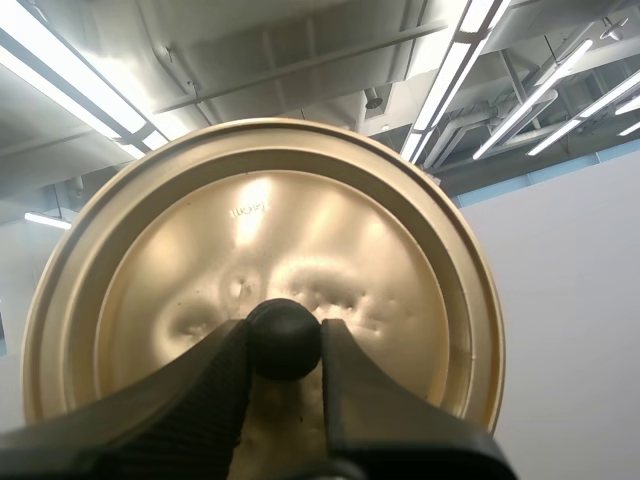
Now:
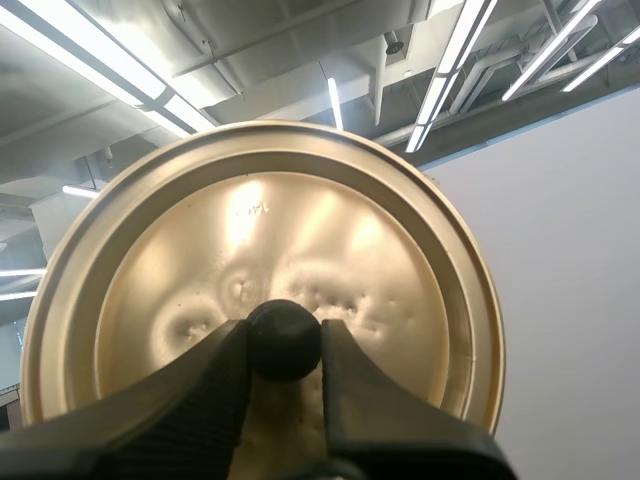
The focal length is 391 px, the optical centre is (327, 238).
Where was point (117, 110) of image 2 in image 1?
[93, 141]
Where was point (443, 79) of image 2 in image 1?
[419, 135]
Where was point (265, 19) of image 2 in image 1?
[251, 67]
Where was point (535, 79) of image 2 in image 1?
[503, 141]
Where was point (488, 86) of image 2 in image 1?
[459, 145]
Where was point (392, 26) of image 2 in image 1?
[372, 83]
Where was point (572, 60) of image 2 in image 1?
[536, 127]
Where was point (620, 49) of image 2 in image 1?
[578, 121]
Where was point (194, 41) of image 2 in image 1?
[179, 81]
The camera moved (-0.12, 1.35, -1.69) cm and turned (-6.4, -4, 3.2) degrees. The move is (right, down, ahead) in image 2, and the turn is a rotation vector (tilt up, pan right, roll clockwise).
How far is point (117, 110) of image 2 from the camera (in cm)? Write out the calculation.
In image 1: (93, 141)
Lens distortion: small
Without the rotation = (93, 141) rotated by (6.4, 4, -3.2) degrees = (116, 111)
Shift in x = 116 − 117 = -1 px, too small to triangulate
Depth ≈ 232.6 cm
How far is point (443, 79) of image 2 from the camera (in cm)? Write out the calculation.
In image 1: (419, 135)
Lens distortion: small
Without the rotation = (419, 135) rotated by (6.4, 4, -3.2) degrees = (445, 78)
Shift in x = 445 − 443 = 2 px, too small to triangulate
Depth ≈ 320.6 cm
